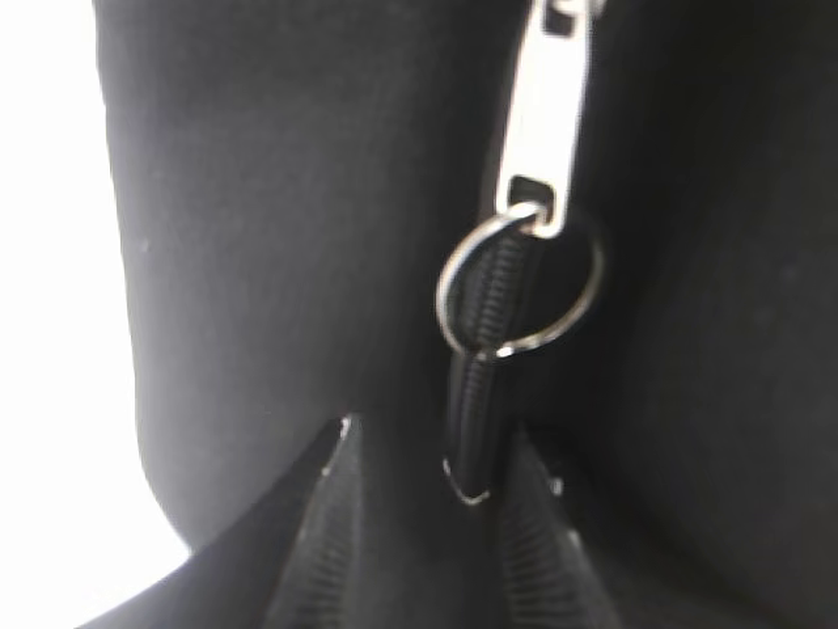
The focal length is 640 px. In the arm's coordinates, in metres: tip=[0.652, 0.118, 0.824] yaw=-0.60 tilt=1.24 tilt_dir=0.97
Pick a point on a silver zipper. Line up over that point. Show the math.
Silver zipper: at (519, 262)
Going straight down, the gripper lands at: (431, 462)
Gap right in the image ≈ 0.012 m
Gap up in the image ≈ 0.004 m
Image right, in the arm's axes = (cos(yaw), sin(yaw)) = (cos(-0.60), sin(-0.60)) = (0.825, -0.565)
Image up, in the arm's axes = (-sin(yaw), cos(yaw)) = (0.565, 0.825)
Move = gap right × image right + gap up × image up = 0.012 × (0.825, -0.565) + 0.004 × (0.565, 0.825) = (0.012, -0.003) m
Goal = tip + move = (0.652, 0.118) + (0.012, -0.003) = (0.664, 0.115) m
Length of the move = √(0.012² + (-0.003)²) = 0.012 m
Already lined up (within 0.02 m)? 0.012 < 0.02, so yes
